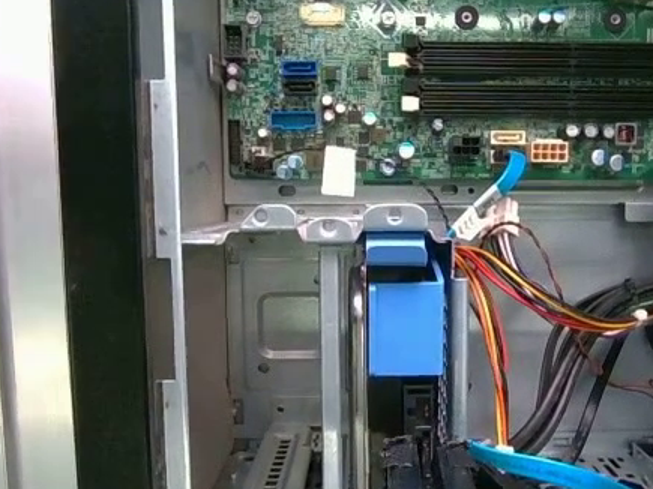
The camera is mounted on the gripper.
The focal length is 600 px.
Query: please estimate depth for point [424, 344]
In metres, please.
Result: Roughly 0.164 m from the viewpoint.
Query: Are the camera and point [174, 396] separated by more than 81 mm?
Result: yes
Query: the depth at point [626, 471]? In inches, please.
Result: 11.6 in.
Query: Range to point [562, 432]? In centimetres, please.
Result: Estimated at 31.2 cm.
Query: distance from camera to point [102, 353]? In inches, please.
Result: Depth: 6.0 in.
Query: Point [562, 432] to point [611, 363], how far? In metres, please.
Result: Around 0.047 m, point to point.
